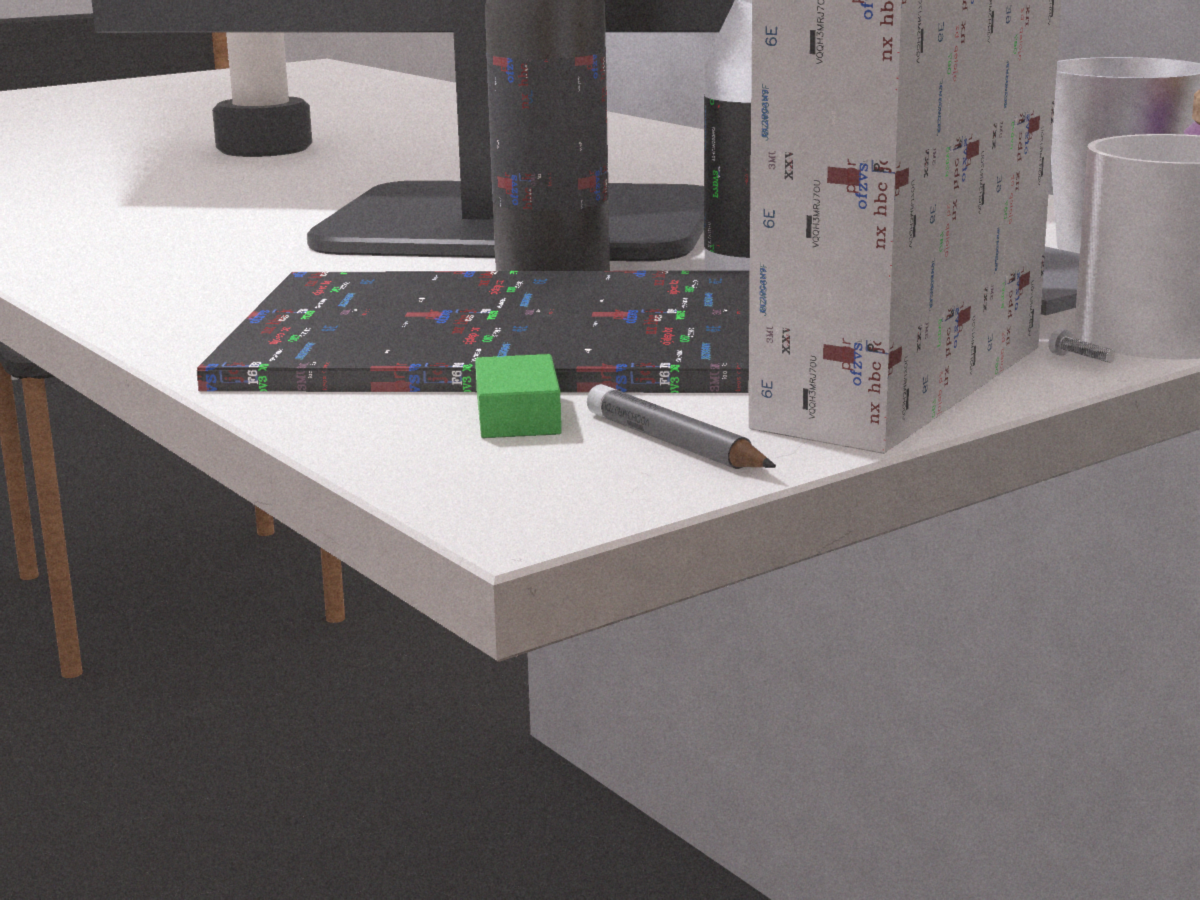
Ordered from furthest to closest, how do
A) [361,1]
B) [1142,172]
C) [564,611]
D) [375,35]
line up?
[375,35]
[361,1]
[1142,172]
[564,611]

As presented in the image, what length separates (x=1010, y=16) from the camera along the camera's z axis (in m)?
0.683

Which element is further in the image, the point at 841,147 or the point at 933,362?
the point at 933,362

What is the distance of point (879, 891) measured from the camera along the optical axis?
1742mm

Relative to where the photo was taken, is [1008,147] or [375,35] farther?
[375,35]

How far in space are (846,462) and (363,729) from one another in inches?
67.42

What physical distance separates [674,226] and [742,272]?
0.115 metres

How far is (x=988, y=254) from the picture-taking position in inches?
27.80

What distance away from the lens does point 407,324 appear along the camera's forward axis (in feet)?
2.617

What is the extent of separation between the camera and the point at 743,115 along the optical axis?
2.833 ft

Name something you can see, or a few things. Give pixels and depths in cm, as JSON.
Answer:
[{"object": "bolt", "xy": [1069, 344], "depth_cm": 76.0}, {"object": "block", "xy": [518, 396], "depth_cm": 67.3}]

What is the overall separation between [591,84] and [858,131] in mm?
279

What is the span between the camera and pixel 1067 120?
3.006 ft

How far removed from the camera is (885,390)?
643 mm

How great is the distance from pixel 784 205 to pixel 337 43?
11.080 ft

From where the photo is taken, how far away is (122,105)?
153.6 cm

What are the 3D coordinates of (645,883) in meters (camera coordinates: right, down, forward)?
(0.050, 0.475, 1.929)

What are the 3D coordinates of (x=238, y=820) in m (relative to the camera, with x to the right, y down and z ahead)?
(-0.425, 0.436, 2.068)
